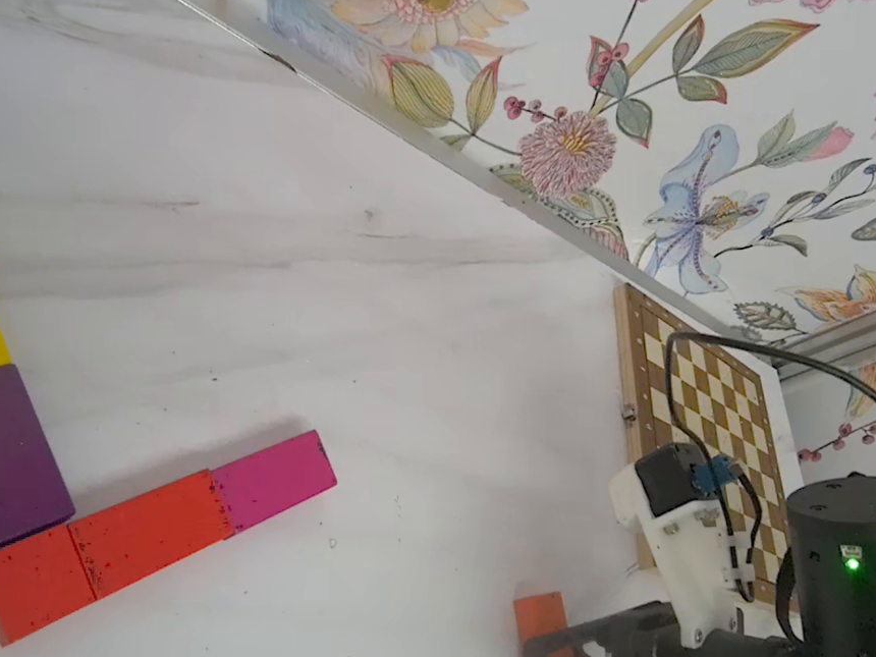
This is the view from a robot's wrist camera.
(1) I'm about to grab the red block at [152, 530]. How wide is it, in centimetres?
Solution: About 2.9 centimetres.
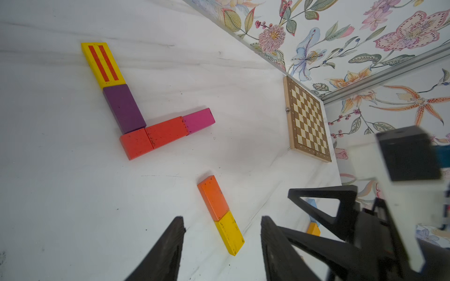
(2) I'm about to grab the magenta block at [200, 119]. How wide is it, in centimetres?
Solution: About 2.9 centimetres.
